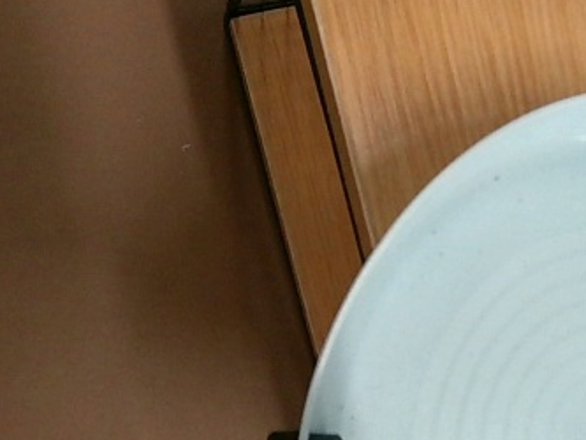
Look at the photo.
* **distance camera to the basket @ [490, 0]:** 204 mm
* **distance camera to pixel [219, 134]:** 352 mm
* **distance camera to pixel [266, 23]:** 340 mm
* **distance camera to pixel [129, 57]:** 343 mm
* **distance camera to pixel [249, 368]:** 356 mm
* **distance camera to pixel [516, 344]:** 164 mm
